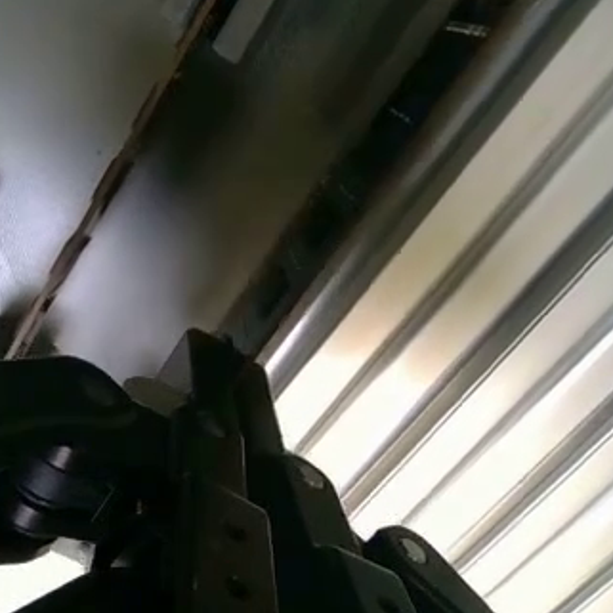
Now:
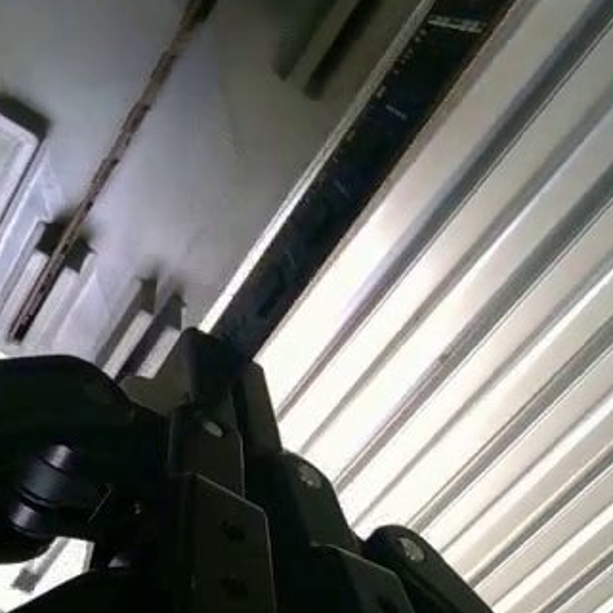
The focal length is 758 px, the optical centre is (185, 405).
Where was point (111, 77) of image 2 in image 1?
[77, 114]
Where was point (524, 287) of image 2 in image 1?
out of view
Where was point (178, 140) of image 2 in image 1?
[175, 205]
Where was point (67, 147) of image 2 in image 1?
[19, 213]
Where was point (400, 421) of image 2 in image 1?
[462, 551]
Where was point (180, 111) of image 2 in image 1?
[177, 165]
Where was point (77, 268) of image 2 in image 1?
hidden
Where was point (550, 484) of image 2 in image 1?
out of view
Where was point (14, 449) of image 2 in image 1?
on the gripper
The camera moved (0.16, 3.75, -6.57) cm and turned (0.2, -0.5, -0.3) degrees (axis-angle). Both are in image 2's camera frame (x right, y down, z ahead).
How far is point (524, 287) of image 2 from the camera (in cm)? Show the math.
In image 1: out of view, so can't triangulate
Estimated depth ≈ 25.6 cm
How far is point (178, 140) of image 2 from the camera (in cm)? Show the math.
In image 1: (175, 205)
Lens distortion: small
Without the rotation = (175, 205) rotated by (-0.2, 0.5, 0.3) degrees = (183, 208)
Parallax in y = 208 − 140 = 68 px
Pixels from centre = 208 − 405 = -197 px
Depth = (focal length × move down − pixels from centre × move ahead) / parallax = (758 × 3.75 − (-197) × (-6.57)) / 68 = (2842.5 − 1294.29) / 68 = 1548.21 / 68 = 22.8 cm
